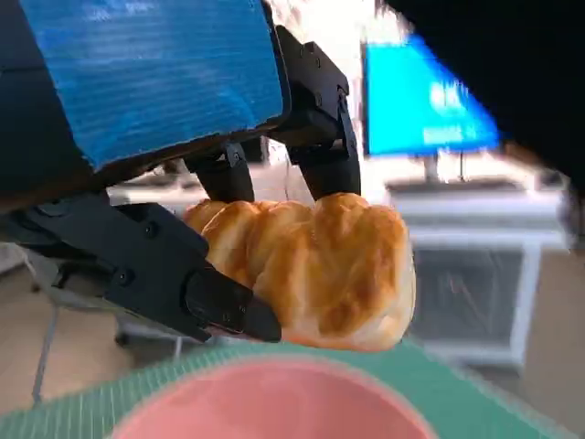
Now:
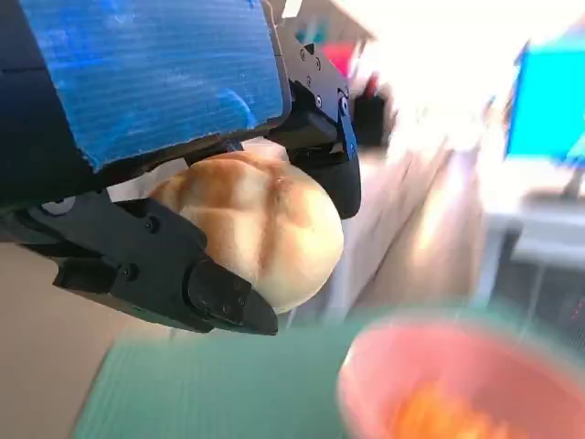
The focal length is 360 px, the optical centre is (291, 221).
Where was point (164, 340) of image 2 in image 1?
out of view
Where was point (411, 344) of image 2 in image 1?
[238, 390]
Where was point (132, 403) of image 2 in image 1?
out of view
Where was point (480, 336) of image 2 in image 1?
[316, 364]
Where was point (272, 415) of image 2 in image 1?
out of view
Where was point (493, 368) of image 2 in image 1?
[334, 402]
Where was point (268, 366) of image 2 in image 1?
out of view
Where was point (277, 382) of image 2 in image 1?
out of view
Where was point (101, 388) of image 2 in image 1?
out of view
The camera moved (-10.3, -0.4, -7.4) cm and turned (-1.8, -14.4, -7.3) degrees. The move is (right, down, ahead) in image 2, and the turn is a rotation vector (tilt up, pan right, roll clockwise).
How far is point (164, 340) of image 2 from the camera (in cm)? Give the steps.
In image 1: out of view, so can't triangulate
Depth ≈ 45.7 cm
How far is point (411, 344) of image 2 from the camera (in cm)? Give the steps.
In image 1: (238, 390)
Lens distortion: small
Corrected for the turn = (238, 390) rotated by (1.8, 14.4, 7.3) degrees = (309, 372)
Parallax in x = 309 − 411 = -102 px
Pixels from centre = 309 − 291 = 18 px
Depth = (focal length × move right − pixels from centre × move ahead) / parallax = (360 × (-10.3) − 18 × (-7.4)) / (-102) = (-3708 − (-133.2)) / (-102) = -3574.8 / (-102) = 35.0 cm
